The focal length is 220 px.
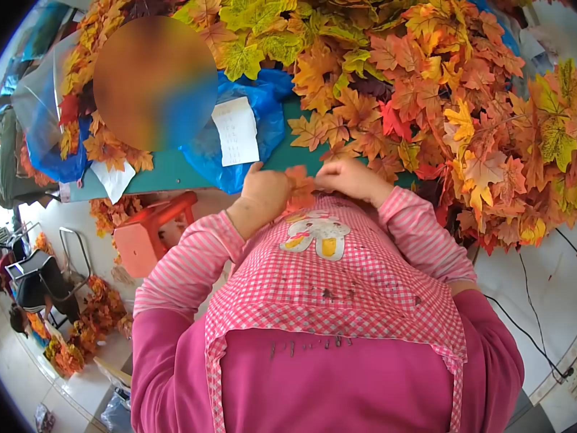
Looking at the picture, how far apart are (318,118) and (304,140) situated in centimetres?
5.9

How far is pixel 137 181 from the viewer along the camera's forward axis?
521 mm

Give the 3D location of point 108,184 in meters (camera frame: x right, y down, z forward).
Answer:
(-0.585, -0.104, 0.539)

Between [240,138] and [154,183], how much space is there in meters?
0.293

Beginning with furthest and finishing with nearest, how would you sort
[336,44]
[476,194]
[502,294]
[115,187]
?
[502,294]
[115,187]
[336,44]
[476,194]

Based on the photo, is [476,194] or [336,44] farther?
[336,44]

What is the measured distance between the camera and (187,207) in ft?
3.848

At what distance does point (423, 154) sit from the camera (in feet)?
1.462

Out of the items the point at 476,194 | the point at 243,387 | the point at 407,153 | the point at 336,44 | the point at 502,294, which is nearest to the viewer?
the point at 243,387

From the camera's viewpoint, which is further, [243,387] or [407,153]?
[407,153]

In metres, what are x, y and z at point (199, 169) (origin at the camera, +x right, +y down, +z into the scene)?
(-0.206, -0.108, 0.474)

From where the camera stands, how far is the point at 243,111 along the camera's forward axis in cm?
40.3

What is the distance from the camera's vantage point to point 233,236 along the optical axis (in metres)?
0.301

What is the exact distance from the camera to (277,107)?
42.0 centimetres

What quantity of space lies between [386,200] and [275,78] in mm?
306

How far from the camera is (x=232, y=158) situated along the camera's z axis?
462 millimetres

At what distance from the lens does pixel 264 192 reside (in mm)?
327

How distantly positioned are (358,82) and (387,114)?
9.1cm

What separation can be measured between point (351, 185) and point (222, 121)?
0.294m

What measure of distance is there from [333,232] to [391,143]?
32.0cm

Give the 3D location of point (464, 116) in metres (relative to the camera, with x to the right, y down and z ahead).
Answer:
(0.305, -0.179, 0.269)

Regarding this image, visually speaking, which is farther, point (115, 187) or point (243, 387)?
point (115, 187)

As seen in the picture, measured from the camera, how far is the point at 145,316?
0.755ft
